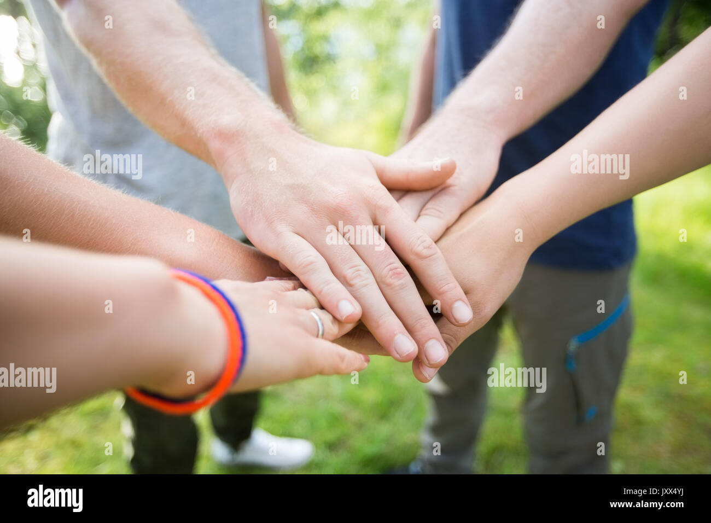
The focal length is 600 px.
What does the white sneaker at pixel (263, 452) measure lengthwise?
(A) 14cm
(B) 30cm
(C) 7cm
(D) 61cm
B
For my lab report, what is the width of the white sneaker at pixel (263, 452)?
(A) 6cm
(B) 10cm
B
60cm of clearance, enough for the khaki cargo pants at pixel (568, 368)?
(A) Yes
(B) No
A
